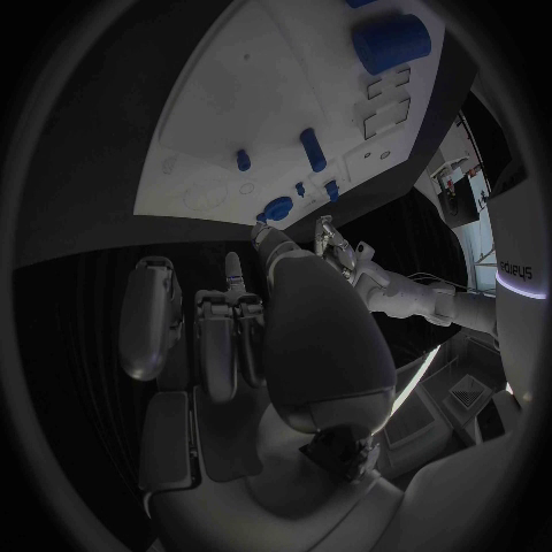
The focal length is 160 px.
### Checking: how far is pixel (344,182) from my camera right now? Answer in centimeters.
29.3 centimeters

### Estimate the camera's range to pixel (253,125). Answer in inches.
4.4 inches

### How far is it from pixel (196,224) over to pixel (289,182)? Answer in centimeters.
17.8 centimeters

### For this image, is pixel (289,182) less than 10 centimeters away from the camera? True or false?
false

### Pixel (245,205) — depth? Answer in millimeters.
264 millimeters

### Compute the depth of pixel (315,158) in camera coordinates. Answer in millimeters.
134 millimeters

